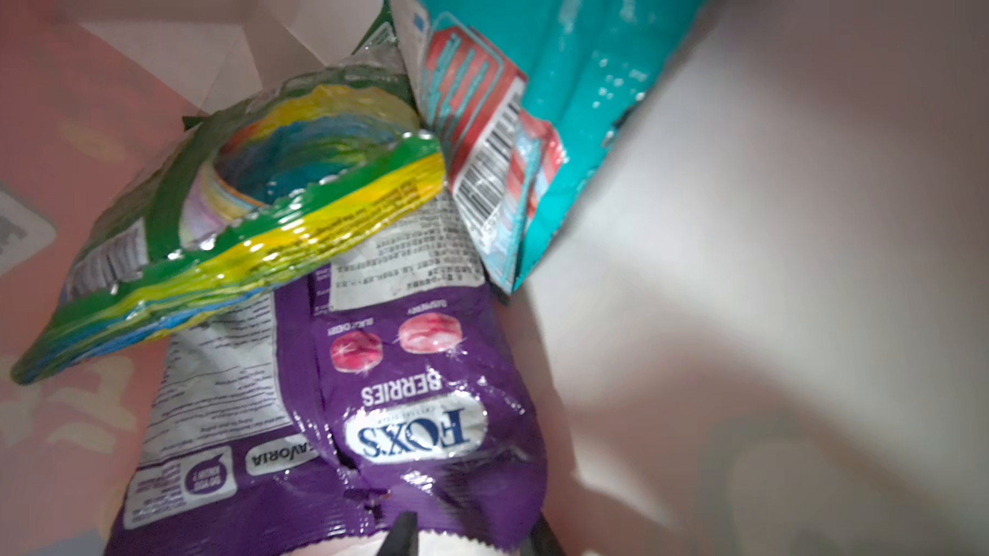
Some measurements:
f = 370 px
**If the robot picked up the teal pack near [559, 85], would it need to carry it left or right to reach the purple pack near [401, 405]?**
left

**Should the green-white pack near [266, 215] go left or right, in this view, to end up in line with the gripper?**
right

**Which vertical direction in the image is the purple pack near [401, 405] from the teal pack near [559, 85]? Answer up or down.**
down

